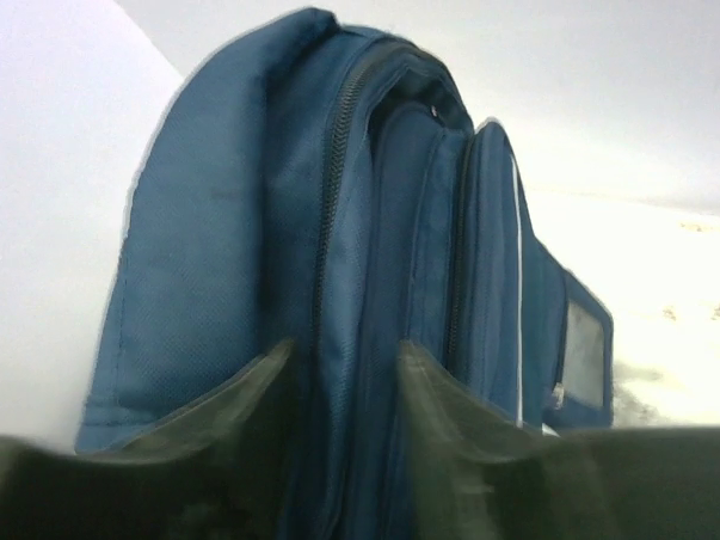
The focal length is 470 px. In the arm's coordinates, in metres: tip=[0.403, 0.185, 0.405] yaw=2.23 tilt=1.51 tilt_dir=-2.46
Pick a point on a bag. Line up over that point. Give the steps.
Bag: pixel (325, 203)
Going straight down, the gripper lands at: (346, 351)
Gap right in the image ≈ 0.008 m (measured parallel to the ground, though from here the point appears left of the landing spot)
Gap up in the image ≈ 0.033 m
Image right, in the arm's axes = (cos(yaw), sin(yaw)) = (cos(2.23), sin(2.23)) = (-0.612, 0.790)
Image up, in the arm's axes = (-sin(yaw), cos(yaw)) = (-0.790, -0.612)
Move = gap right · image right + gap up · image up = 0.008 · (-0.612, 0.790) + 0.033 · (-0.790, -0.612) = (-0.031, -0.014) m
Goal = tip + move = (0.403, 0.185) + (-0.031, -0.014) = (0.372, 0.171) m
Distance to move = √((-0.031)² + (-0.014)²) = 0.034 m
Lined up to begin with (within 0.02 m)? 0.034 ≥ 0.02, so no
